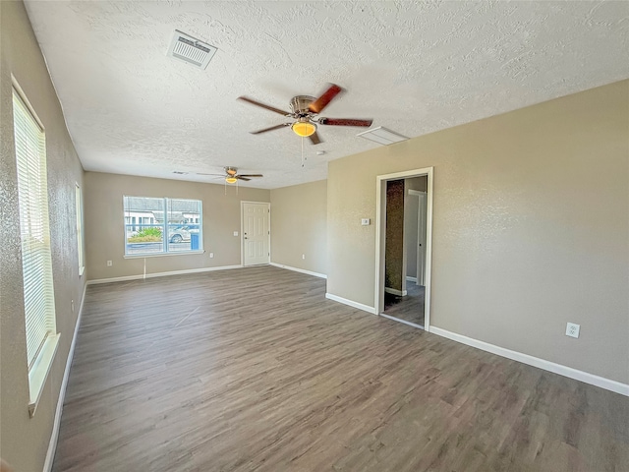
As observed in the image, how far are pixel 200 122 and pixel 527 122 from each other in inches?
137

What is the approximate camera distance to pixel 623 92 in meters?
2.11

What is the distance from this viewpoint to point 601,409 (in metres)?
2.01

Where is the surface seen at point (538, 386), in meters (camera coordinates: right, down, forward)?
(1.97, 1.33, 2.28)

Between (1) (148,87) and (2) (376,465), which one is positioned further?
(1) (148,87)

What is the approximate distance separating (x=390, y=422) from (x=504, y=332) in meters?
1.78

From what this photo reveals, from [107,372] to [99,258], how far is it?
4.64 m

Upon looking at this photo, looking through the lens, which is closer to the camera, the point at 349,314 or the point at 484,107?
the point at 484,107

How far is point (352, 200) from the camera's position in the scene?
440 centimetres

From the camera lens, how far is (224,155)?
443 cm

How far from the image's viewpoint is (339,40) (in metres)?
1.65

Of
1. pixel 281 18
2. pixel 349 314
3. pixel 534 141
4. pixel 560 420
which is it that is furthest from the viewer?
pixel 349 314

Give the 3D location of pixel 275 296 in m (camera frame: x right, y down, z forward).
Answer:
(-0.76, 1.18, 5.04)

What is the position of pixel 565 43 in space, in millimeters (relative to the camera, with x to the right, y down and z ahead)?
(1619, -1239, 1669)

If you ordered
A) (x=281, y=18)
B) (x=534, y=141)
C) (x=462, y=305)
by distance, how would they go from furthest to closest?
(x=462, y=305) > (x=534, y=141) > (x=281, y=18)

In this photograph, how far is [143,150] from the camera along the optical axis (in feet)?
13.5

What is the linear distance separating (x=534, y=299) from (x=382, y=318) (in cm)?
188

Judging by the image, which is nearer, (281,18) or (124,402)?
(281,18)

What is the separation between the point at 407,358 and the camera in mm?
2766

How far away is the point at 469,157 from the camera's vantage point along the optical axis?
3.01m

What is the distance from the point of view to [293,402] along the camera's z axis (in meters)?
2.07

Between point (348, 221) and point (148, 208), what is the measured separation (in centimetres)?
528

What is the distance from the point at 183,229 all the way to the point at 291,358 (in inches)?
226
